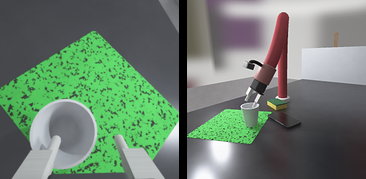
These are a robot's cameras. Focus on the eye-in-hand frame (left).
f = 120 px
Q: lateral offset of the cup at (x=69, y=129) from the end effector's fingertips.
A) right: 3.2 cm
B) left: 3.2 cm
B
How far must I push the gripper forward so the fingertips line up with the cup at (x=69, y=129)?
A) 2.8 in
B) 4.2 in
A
